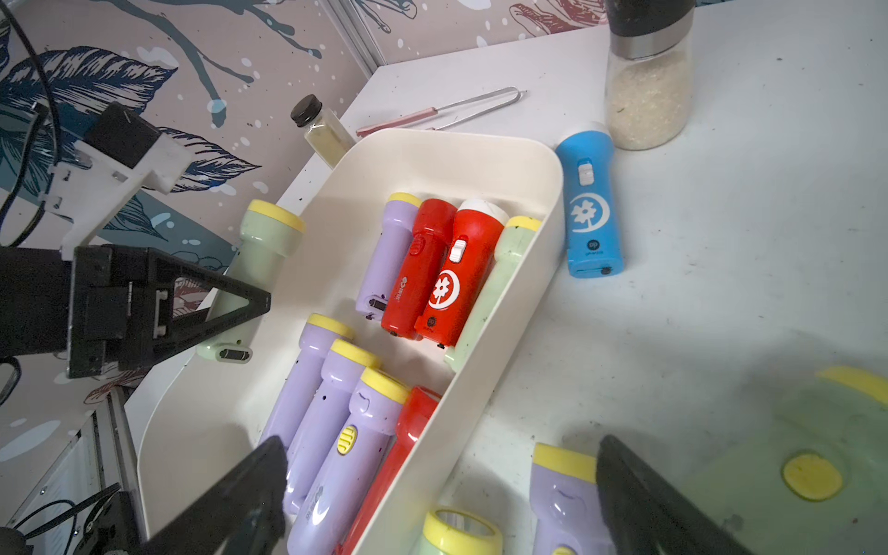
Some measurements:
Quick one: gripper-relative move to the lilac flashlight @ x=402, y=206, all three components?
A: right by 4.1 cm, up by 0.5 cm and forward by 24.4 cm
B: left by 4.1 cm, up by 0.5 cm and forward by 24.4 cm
B
